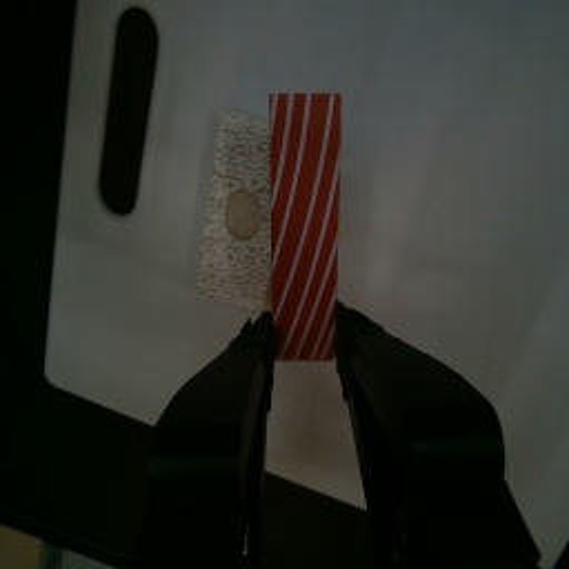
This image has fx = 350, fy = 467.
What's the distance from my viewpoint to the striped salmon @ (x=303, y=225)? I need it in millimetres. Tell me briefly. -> Estimated at 130 mm.
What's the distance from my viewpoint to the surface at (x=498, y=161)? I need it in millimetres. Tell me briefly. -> Estimated at 179 mm.
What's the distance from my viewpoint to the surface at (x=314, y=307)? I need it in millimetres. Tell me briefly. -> Estimated at 136 mm.
